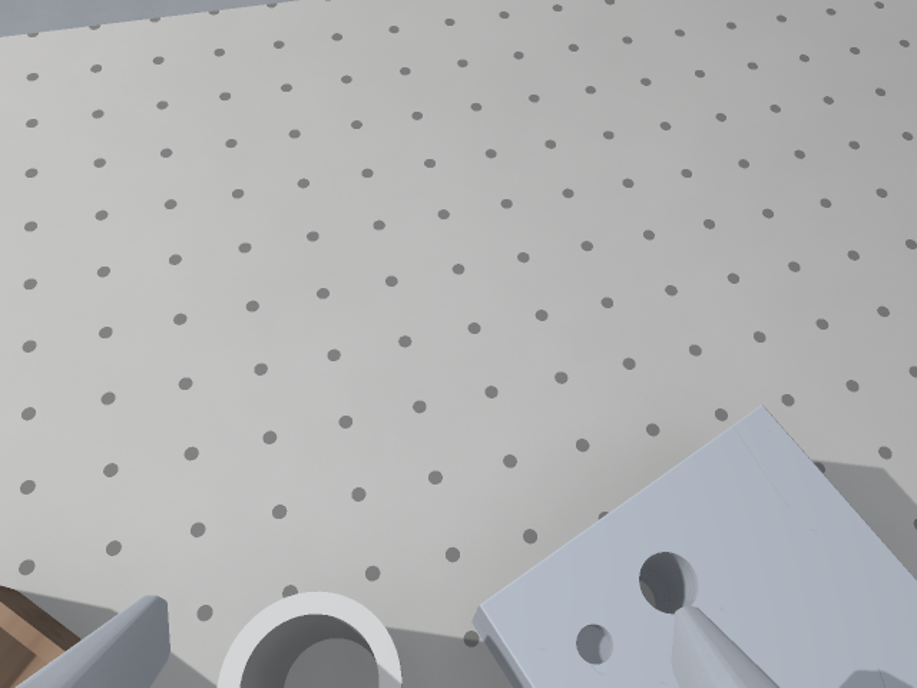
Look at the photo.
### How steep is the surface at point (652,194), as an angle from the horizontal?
0°

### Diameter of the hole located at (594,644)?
0.9 centimetres

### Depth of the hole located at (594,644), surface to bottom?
0.5 centimetres

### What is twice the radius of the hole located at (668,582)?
1.5 centimetres

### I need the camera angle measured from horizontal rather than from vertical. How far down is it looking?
64°

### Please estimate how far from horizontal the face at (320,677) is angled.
0°

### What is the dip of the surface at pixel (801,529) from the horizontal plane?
0°

